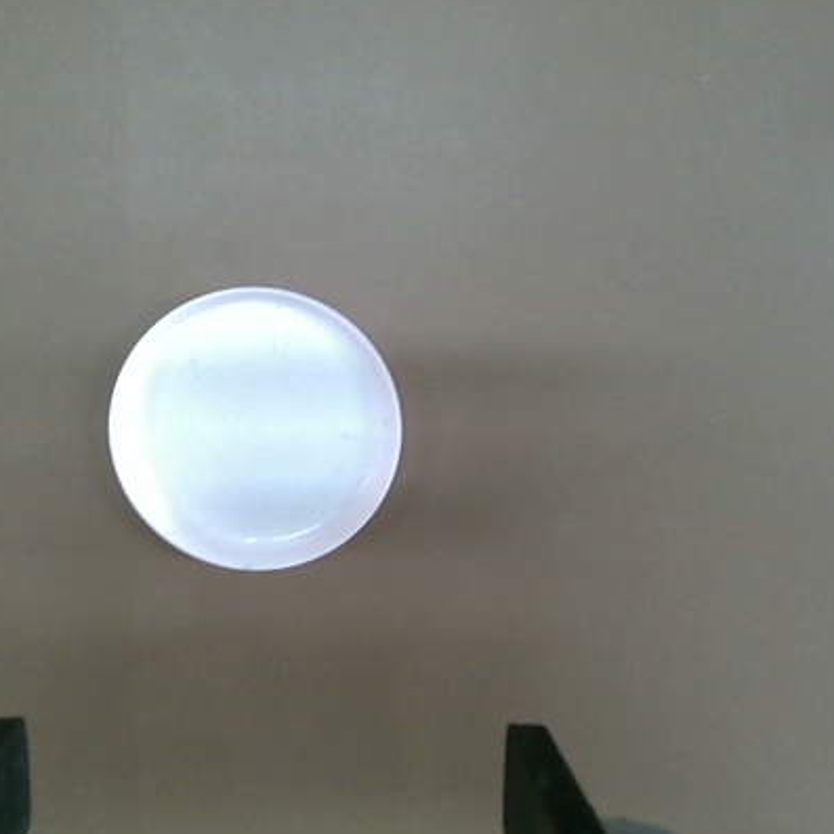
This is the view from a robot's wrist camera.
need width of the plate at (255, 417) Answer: 18.5 centimeters.
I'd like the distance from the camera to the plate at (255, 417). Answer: 53.1 centimeters.
